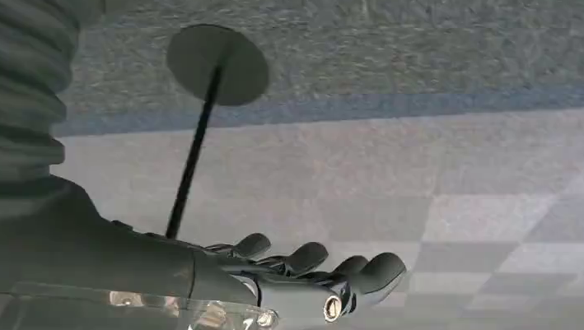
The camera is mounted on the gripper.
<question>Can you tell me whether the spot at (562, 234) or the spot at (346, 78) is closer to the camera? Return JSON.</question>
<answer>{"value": "spot at (346, 78)"}</answer>
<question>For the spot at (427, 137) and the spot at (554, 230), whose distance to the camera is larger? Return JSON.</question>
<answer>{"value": "spot at (554, 230)"}</answer>
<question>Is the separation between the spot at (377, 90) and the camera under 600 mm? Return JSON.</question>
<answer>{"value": false}</answer>
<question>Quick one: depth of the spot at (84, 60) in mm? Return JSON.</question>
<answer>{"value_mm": 1008}</answer>
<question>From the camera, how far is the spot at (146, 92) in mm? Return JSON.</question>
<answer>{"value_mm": 1093}</answer>
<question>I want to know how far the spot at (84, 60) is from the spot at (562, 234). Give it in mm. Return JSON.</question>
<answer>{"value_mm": 2208}</answer>
